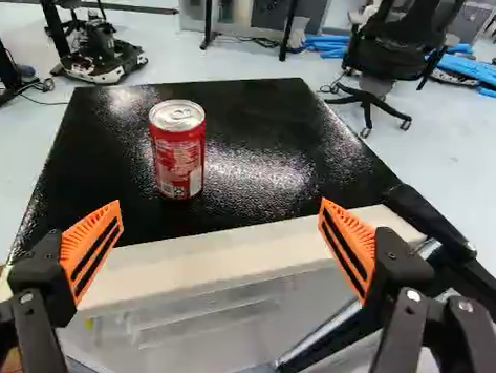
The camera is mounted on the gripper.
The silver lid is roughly 5 cm across.
